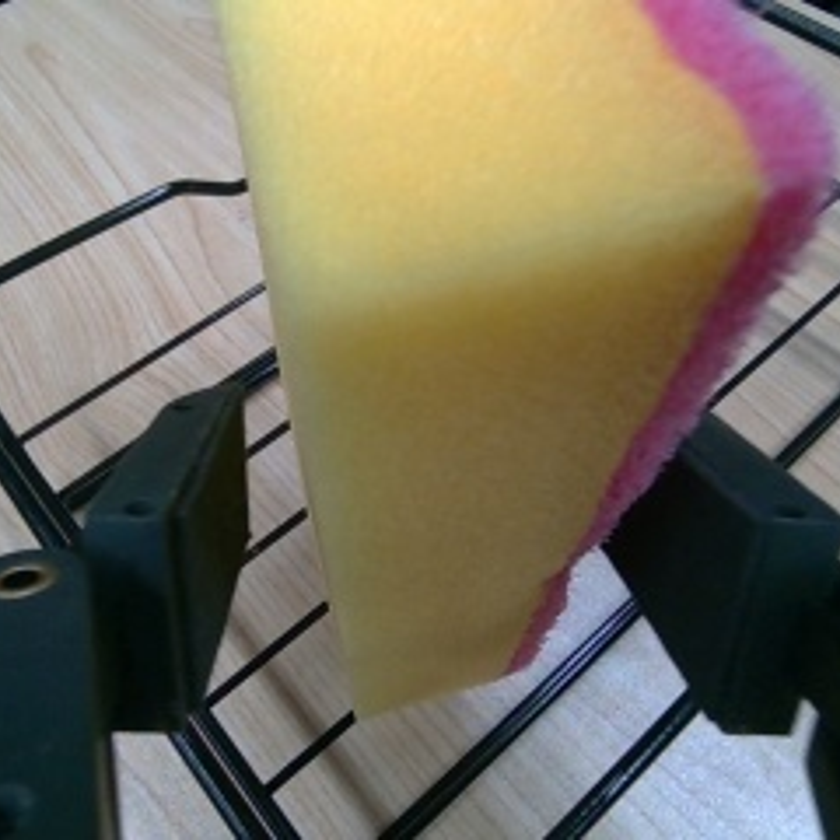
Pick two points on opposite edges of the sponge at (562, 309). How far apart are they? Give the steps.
True span ≈ 2.7 cm
Endpoints: (280, 359), (773, 273)
Span in pixels = √((773 - 280)² + (359 - 273)²) = 500 px
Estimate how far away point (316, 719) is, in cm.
15.9
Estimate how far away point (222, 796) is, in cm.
11.2
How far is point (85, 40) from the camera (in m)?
0.297
